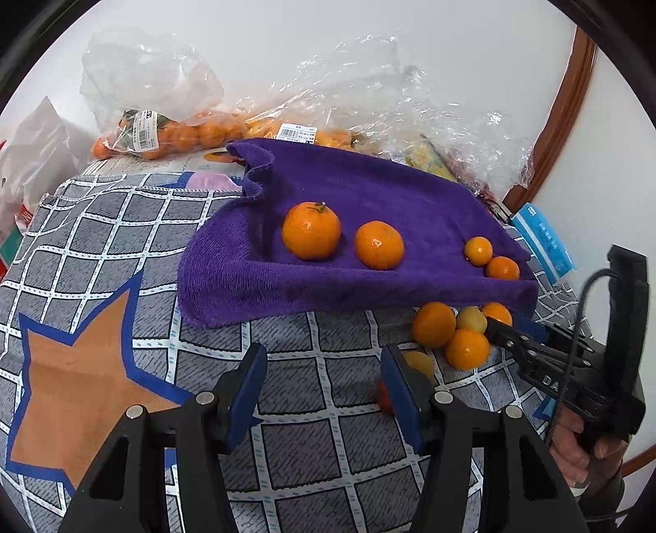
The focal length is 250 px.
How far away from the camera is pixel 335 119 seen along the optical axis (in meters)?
0.322

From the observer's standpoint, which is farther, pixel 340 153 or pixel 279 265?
pixel 340 153

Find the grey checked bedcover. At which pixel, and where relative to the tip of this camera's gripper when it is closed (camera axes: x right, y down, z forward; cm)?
[311,451], offset (-0.6, 4.7, -2.6)

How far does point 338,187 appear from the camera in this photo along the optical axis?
27.7 cm

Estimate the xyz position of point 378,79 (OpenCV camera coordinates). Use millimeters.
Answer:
(88, -330, 298)

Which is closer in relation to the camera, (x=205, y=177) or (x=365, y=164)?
(x=205, y=177)

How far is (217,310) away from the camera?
0.436ft

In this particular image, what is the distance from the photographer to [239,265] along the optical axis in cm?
12.6

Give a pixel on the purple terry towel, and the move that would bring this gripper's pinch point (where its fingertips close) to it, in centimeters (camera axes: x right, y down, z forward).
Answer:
(369,184), offset (5.9, -16.3, 17.2)

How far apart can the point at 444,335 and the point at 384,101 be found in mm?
367

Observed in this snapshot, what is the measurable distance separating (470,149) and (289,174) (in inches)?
12.37

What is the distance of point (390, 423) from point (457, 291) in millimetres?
113

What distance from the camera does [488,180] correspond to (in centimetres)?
37.1

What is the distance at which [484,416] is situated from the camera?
0.065 m

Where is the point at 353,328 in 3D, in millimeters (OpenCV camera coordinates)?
(20, 29, 164)

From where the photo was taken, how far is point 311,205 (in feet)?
0.568

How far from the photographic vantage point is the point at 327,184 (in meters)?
0.275

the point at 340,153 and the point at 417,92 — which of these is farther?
the point at 417,92

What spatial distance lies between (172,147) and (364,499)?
0.395 metres
